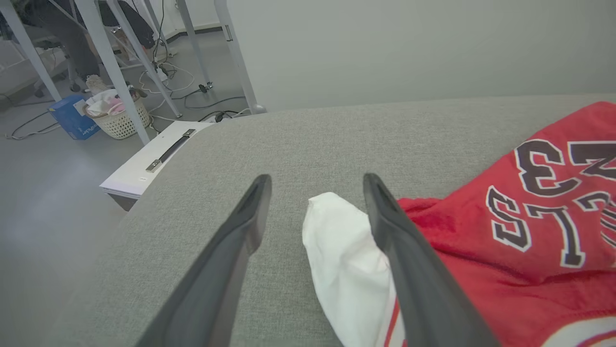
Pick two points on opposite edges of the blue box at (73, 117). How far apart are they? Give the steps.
Actual span ≈ 21.0 cm
Edge pixels: (63, 99), (85, 138)
Apparent span = √((85 − 63)² + (138 − 99)²) = 45 px
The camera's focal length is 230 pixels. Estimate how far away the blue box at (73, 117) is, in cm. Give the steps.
Distance = focal length × actual span / apparent span = 230 × 21.0 / 45 = 107.3 cm
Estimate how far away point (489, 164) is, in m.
0.244
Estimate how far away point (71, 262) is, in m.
0.700
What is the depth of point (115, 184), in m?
0.629
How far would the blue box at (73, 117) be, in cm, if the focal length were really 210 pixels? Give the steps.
Distance = focal length × actual span / apparent span = 210 × 21.0 / 45 = 98.0 cm
